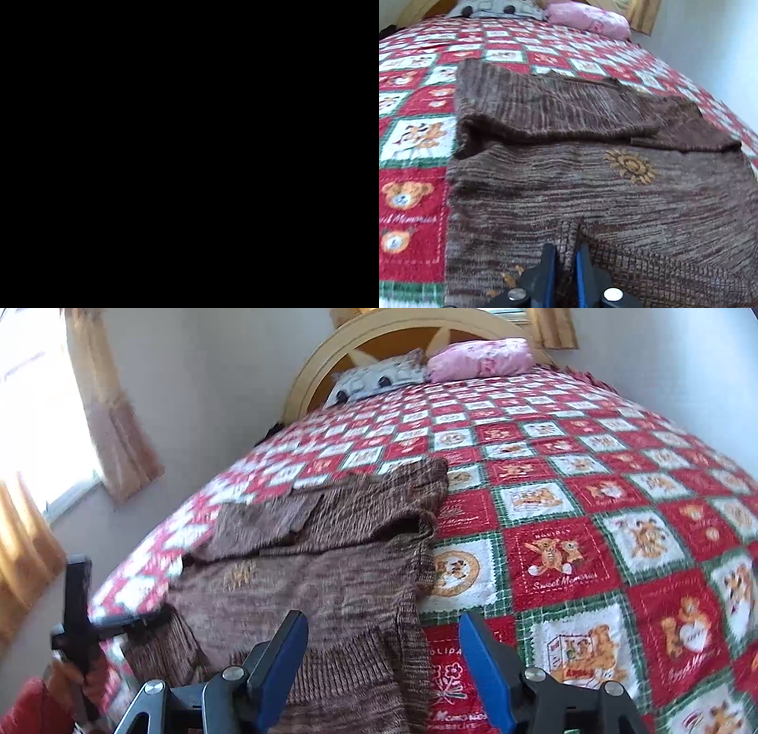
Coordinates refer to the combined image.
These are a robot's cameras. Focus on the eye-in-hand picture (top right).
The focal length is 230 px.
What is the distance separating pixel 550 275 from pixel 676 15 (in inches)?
93.90

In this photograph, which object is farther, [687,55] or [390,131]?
[687,55]

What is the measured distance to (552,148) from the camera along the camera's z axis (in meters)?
0.202

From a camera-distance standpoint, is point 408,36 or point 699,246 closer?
point 699,246

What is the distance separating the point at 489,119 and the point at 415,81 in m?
0.223

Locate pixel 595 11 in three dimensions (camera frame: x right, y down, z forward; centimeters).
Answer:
(17.9, -97.1, 130.4)

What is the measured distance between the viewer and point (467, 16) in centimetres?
111.8

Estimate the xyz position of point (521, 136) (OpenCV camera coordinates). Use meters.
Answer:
(-0.041, -0.015, 0.194)

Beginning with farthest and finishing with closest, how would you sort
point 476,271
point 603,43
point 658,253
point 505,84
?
point 603,43
point 505,84
point 658,253
point 476,271

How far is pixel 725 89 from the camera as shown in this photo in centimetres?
151.6

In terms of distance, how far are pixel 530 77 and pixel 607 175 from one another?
0.184m

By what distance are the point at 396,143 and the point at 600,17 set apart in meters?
1.476

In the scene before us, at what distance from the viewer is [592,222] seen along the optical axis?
0.145 m

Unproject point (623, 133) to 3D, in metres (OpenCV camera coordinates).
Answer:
(0.059, -0.022, 0.239)

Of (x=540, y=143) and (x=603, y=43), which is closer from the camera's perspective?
(x=540, y=143)

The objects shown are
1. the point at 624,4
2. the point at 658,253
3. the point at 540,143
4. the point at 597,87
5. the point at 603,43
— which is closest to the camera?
the point at 658,253

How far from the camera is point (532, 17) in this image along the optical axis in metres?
1.230

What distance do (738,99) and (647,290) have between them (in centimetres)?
192.6

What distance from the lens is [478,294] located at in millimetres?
89

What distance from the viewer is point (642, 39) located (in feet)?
5.935

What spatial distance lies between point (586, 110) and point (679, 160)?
0.129 m

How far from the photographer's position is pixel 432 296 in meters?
0.084

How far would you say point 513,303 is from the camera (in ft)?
0.202
